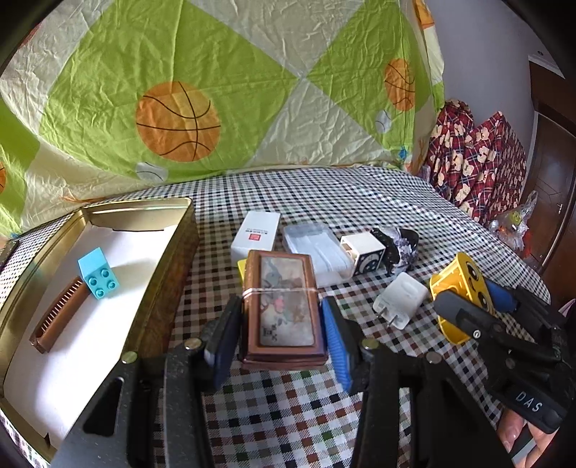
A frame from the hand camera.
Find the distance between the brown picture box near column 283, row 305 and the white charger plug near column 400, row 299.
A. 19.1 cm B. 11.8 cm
B. 11.8 cm
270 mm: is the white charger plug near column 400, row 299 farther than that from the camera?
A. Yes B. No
B. No
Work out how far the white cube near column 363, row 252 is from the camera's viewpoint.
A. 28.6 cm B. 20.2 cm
B. 20.2 cm
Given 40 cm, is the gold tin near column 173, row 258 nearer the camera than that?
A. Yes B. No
A. Yes
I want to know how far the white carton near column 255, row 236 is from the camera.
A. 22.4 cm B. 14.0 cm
A. 22.4 cm
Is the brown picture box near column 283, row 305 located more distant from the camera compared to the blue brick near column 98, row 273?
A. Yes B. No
B. No
